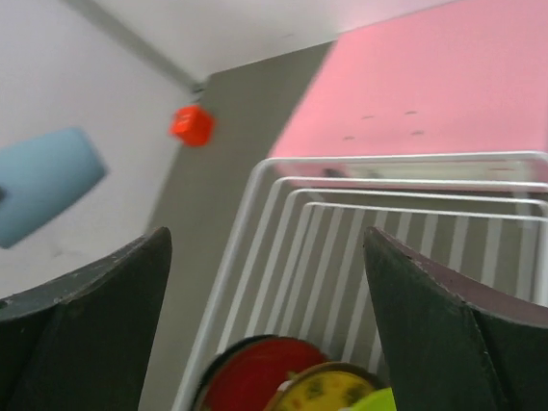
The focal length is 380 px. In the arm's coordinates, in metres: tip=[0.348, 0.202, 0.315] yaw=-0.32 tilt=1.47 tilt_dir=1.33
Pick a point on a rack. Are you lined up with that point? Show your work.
Rack: at (402, 158)
Where the gripper would land if lowered straight down: (450, 343)
Error right in the image ≈ 0.009 m, after correcting for the viewing angle (in raw pixels, the point is left of the landing spot)
Error up in the image ≈ 0.165 m
Image right, in the arm's axes = (cos(yaw), sin(yaw)) = (cos(-0.32), sin(-0.32)) = (0.949, -0.315)
Image up, in the arm's axes = (-sin(yaw), cos(yaw)) = (0.315, 0.949)
Move = error right * image right + error up * image up = 0.009 * (0.949, -0.315) + 0.165 * (0.315, 0.949) = (0.061, 0.154) m
New position = tip + move = (0.348, 0.202) + (0.061, 0.154) = (0.409, 0.356) m
Length of the move = sqrt(0.061^2 + 0.154^2) = 0.166 m
Lined up (within 0.02 m)? 0.166 >= 0.02, so no
